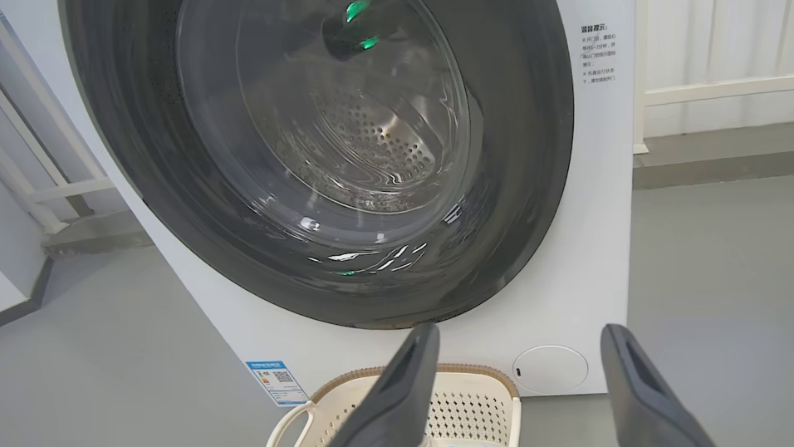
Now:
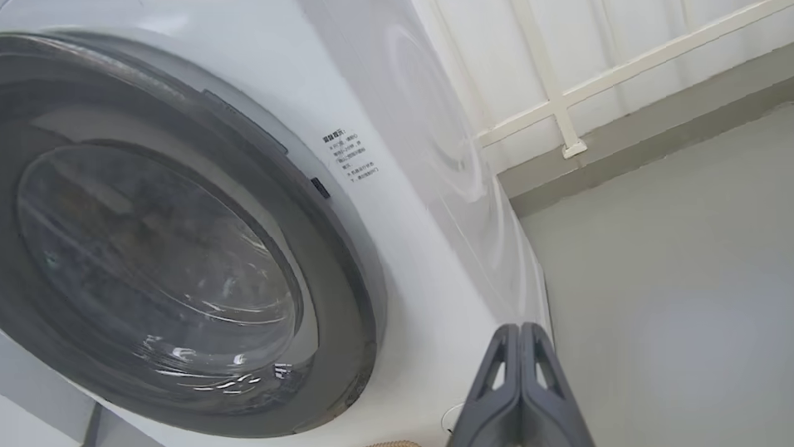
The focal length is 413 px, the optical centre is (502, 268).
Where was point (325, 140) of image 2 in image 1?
[583, 30]
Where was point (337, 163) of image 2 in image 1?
[580, 58]
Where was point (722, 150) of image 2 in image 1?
[772, 191]
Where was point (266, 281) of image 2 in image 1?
[411, 162]
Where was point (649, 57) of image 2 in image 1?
[733, 86]
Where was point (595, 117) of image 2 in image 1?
[656, 126]
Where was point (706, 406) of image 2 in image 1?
[763, 403]
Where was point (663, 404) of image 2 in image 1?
[720, 392]
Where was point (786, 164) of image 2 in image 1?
out of view
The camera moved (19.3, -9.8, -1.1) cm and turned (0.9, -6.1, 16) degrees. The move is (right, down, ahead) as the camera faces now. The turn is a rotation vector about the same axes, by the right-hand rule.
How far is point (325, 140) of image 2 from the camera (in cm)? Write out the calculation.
Same point in image 1: (583, 30)
Lens distortion: small
With the camera's turn undone = (583, 30) rotated by (-0.9, 6.1, -16) degrees = (559, 15)
Parallax in x = 559 - 325 = 234 px
Pixels from centre = 559 - 502 = 57 px
Depth = (focal length * move right - pixels from centre * move ahead) / parallax = (413 * 19.3 - 57 * (-1.1)) / 234 = (7970.9 - (-62.7)) / 234 = 8033.6 / 234 = 34.3 cm
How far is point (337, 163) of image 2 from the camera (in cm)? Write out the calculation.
Same point in image 1: (580, 58)
Lens distortion: small
With the camera's turn undone = (580, 58) rotated by (-0.9, 6.1, -16) degrees = (564, 43)
Parallax in x = 564 - 337 = 227 px
Pixels from centre = 564 - 502 = 62 px
Depth = (focal length * move right - pixels from centre * move ahead) / parallax = (413 * 19.3 - 62 * (-1.1)) / 227 = (7970.9 - (-68.2)) / 227 = 8039.1 / 227 = 35.4 cm
